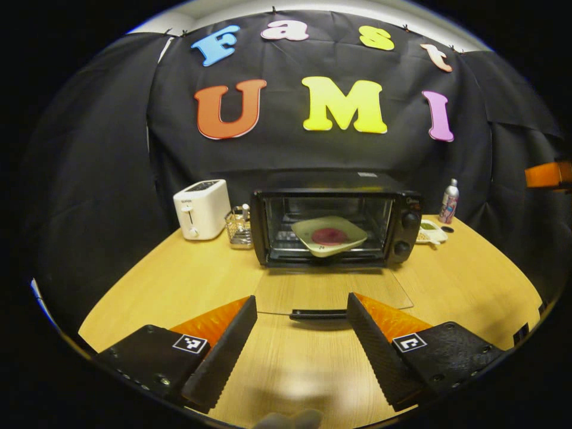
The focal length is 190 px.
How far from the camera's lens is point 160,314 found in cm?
26.0

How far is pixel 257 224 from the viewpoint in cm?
35.1

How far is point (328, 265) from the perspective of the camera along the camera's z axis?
14.41 inches

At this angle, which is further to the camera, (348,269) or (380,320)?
(348,269)

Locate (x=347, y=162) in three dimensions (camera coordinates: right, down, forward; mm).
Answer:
(225, -221, 656)

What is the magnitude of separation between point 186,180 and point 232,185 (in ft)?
0.750

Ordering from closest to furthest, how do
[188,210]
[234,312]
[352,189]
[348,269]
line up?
[234,312], [352,189], [348,269], [188,210]

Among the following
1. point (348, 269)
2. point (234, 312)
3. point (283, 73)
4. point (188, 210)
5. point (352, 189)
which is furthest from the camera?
point (283, 73)

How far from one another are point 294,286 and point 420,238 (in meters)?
0.372

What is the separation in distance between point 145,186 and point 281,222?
62.3 centimetres

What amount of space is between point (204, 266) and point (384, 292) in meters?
0.397

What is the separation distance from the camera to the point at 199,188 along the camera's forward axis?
52.8 centimetres

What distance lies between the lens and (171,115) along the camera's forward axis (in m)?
0.598

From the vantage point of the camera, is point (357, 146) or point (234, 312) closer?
point (234, 312)

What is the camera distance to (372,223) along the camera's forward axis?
1.383ft

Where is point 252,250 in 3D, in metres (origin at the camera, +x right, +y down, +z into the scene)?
(-0.087, 0.103, 0.471)

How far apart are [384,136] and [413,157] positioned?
0.523ft

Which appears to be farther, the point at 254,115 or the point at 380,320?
the point at 254,115

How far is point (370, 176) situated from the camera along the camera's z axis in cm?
43.2

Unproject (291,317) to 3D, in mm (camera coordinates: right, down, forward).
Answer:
(5, 166, 234)

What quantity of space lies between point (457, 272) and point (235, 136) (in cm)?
85.7

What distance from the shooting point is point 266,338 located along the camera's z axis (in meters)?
0.232

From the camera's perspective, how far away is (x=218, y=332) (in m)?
0.087
